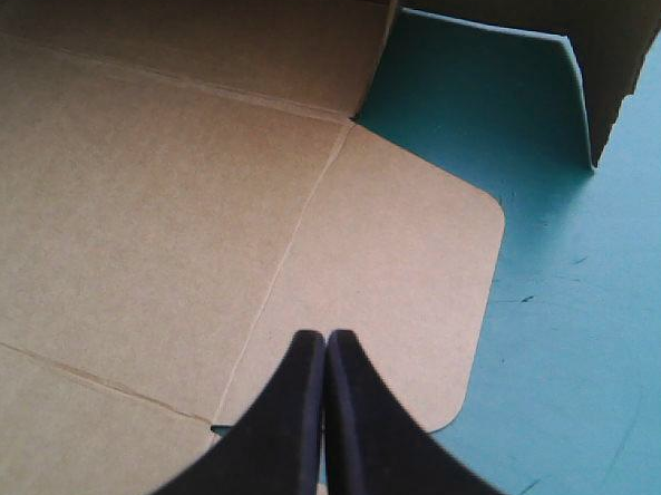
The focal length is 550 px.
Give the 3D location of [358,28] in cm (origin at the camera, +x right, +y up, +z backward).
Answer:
(1.8, 14.0, -34.7)

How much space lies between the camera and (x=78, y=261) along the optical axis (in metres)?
0.28

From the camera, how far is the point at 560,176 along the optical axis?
0.939ft

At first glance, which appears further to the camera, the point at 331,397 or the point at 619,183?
the point at 619,183

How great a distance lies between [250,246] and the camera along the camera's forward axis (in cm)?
28.0

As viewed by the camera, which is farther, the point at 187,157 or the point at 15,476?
the point at 187,157

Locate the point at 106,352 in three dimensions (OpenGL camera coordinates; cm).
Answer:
(-10.5, -4.9, -26.0)

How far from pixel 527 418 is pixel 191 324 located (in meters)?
0.15

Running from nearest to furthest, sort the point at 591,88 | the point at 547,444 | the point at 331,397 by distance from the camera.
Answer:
1. the point at 331,397
2. the point at 547,444
3. the point at 591,88

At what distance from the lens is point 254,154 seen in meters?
0.31

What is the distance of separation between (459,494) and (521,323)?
0.20m

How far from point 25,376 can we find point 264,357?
0.11 metres

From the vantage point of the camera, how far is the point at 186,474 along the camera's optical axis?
6.9 centimetres

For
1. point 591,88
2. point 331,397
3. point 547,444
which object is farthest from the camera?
point 591,88

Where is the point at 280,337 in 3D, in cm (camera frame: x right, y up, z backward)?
(-2.3, -4.2, -25.8)

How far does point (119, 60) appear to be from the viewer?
34.9 cm

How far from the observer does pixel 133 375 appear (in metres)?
0.26

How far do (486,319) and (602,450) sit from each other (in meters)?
0.07

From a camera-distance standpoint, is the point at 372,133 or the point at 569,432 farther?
the point at 372,133

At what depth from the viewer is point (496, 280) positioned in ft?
0.86

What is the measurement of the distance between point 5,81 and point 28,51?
0.089 feet

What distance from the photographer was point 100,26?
365mm

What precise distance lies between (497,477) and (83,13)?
375 mm
